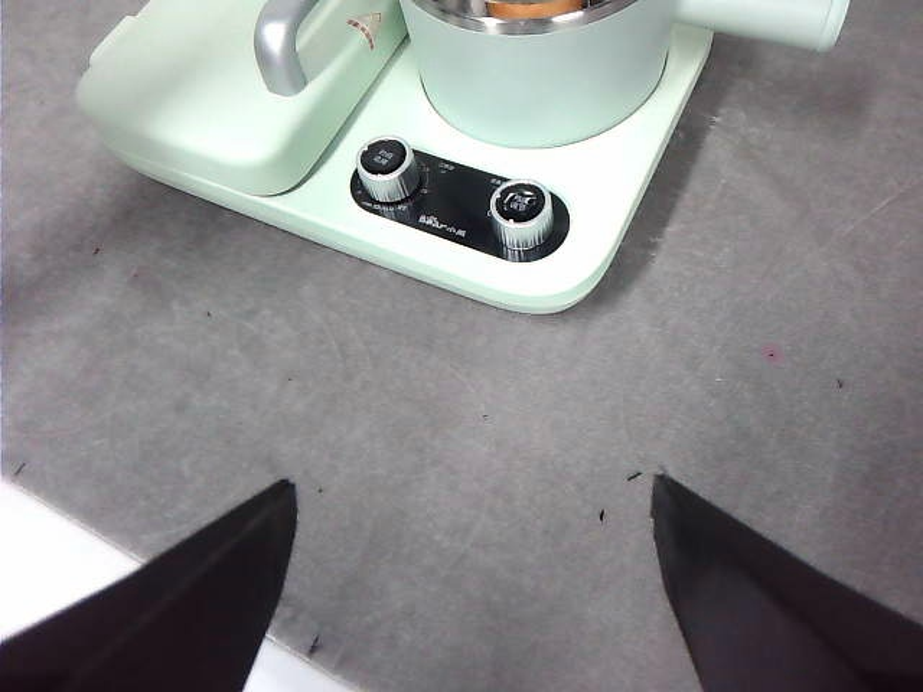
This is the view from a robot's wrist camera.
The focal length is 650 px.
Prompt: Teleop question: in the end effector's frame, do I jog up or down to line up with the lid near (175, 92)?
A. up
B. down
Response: A

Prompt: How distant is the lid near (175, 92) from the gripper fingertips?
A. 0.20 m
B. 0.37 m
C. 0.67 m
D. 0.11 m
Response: B

